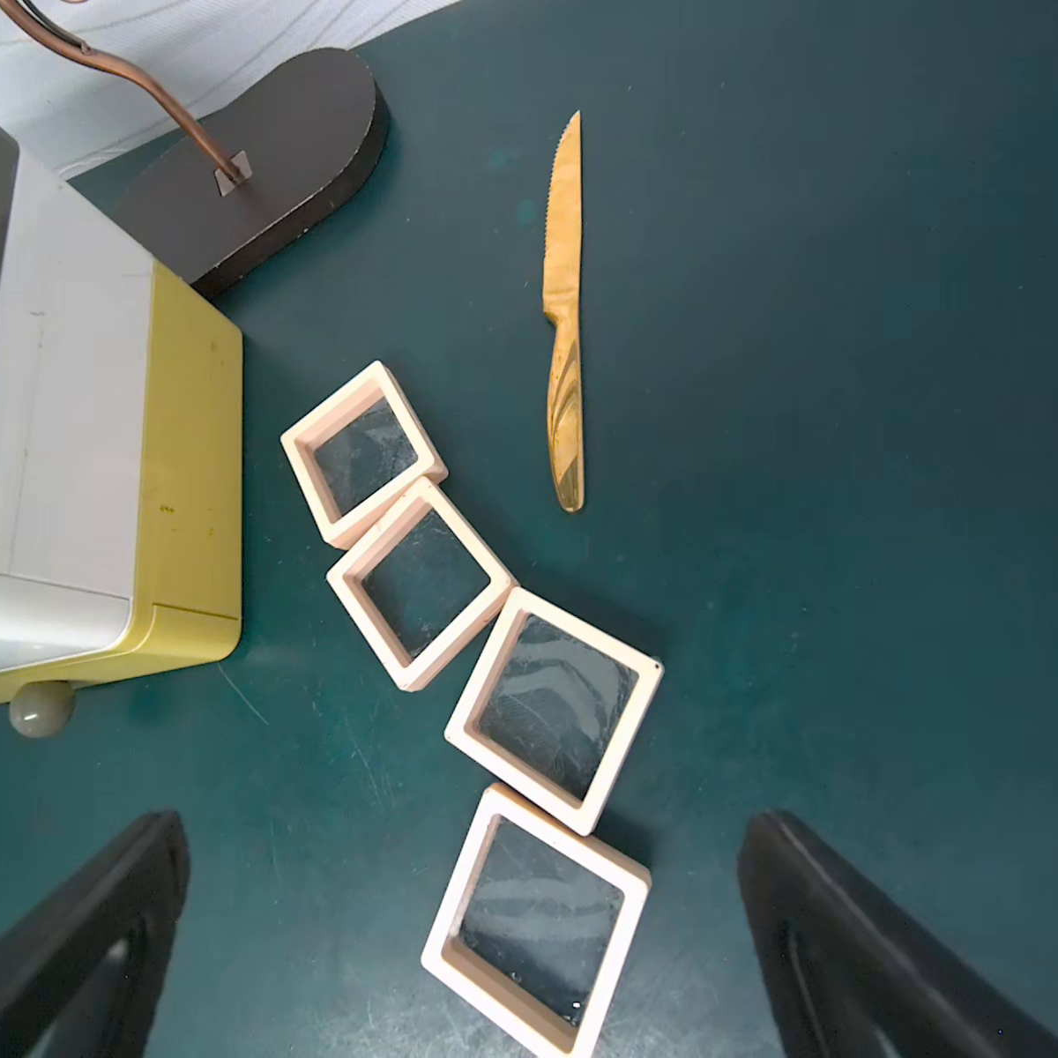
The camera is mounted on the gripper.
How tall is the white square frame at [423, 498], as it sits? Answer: 2.0 centimetres
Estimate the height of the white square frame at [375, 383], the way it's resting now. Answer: 1.9 centimetres
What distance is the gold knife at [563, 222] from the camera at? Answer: 33.2 centimetres
